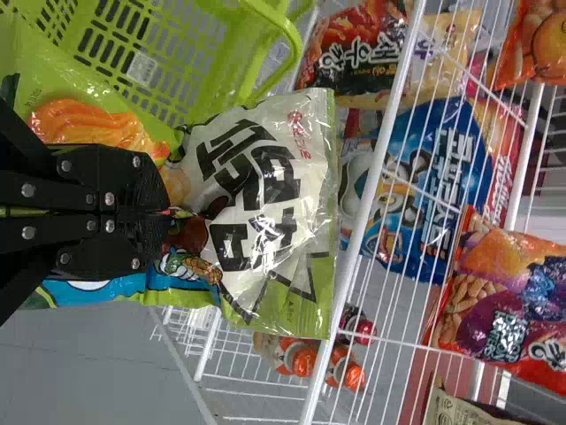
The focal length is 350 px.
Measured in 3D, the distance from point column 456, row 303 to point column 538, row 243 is 0.10 metres.
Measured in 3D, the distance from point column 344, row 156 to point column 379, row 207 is 0.11 metres.
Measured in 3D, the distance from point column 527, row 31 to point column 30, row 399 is 1.28 metres.
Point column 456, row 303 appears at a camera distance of 0.39 metres.
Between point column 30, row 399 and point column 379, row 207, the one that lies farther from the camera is point column 30, row 399.
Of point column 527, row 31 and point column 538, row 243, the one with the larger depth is point column 527, row 31.
